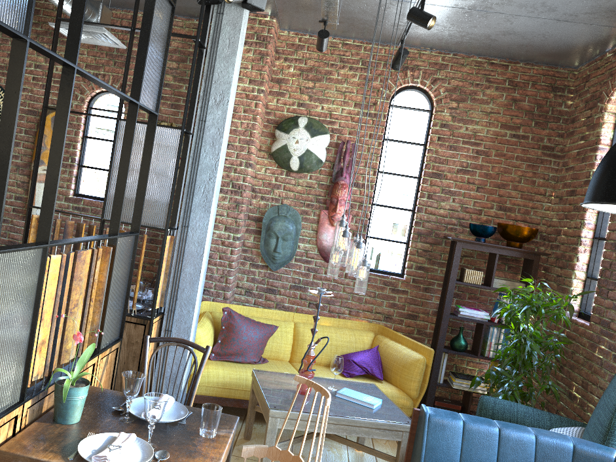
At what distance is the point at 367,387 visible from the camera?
424 centimetres

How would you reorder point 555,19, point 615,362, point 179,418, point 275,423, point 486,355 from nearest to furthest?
point 179,418
point 275,423
point 615,362
point 555,19
point 486,355

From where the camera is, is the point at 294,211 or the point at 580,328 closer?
the point at 580,328

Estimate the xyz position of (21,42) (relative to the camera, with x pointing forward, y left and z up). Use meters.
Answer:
(1.68, 0.88, 0.58)

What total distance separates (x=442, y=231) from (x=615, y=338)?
1.78 m

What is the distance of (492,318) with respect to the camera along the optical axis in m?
5.20

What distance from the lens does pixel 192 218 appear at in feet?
12.9

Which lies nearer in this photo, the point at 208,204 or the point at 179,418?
the point at 179,418

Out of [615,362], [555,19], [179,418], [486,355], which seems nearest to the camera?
[179,418]

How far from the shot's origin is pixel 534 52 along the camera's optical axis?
5033mm

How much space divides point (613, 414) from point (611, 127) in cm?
244

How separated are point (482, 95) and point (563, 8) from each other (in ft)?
4.46

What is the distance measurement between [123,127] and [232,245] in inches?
67.3

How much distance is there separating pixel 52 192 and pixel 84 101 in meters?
3.78

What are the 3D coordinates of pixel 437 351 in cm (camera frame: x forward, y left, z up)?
(509, -111, -103)

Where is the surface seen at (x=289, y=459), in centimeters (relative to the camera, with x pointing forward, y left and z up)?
(250, 8, -98)

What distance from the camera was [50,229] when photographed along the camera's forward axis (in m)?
2.05

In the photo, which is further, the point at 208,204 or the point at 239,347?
the point at 239,347

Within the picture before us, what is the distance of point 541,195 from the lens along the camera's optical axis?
5.37m

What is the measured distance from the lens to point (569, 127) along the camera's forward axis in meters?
5.26

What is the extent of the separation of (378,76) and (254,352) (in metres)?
2.72

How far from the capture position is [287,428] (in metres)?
3.48

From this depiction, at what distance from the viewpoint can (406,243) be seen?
5501 millimetres
